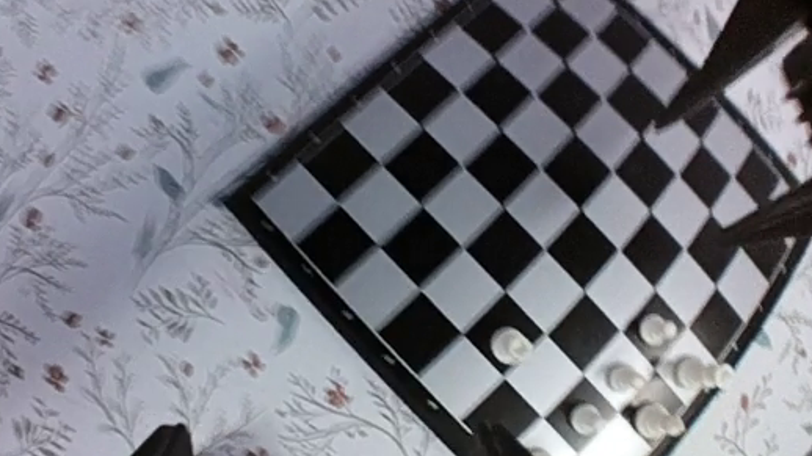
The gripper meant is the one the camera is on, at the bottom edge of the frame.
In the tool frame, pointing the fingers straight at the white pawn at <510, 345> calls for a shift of 3.6 in to the right and 3.9 in down.
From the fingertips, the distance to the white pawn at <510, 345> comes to 7.5 in.
